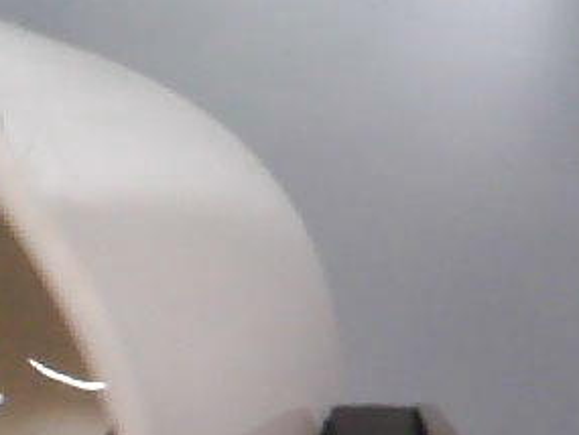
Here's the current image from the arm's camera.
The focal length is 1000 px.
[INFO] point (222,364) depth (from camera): 89 mm
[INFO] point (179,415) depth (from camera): 79 mm
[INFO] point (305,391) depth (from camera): 108 mm
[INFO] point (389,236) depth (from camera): 1461 mm
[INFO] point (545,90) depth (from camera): 1723 mm
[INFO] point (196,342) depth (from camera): 86 mm
